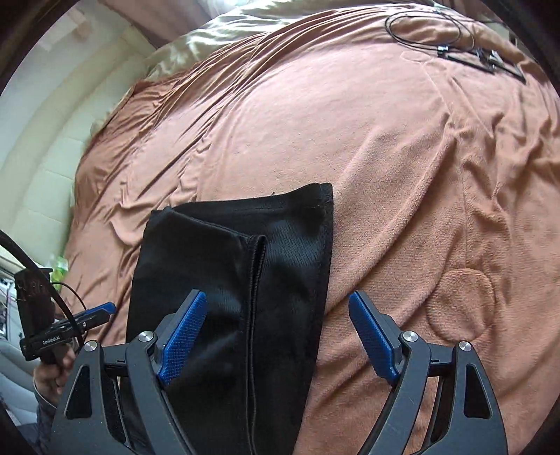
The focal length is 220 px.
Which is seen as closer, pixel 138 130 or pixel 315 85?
pixel 315 85

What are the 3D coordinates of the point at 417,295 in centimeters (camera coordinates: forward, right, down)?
(15.4, 11.5, 4.7)

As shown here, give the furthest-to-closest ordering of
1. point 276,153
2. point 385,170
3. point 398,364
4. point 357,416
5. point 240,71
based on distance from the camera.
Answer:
point 240,71
point 276,153
point 385,170
point 357,416
point 398,364

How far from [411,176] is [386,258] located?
93 mm

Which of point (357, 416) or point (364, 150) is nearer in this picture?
point (357, 416)

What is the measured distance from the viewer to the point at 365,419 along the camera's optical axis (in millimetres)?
123

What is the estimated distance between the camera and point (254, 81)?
454 mm

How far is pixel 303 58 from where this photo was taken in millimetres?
401

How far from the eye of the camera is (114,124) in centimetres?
70.9

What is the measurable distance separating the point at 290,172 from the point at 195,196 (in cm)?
17.4

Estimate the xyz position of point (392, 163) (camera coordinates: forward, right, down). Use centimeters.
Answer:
(21.3, 12.6, -8.2)

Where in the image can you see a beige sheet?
[209,31]

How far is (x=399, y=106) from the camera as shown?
0.24m

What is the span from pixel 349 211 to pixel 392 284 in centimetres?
8.6

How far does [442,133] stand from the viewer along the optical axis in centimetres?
19.2

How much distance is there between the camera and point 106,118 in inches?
32.14

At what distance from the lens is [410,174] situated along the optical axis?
196 millimetres

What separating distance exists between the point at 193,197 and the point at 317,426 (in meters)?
0.37
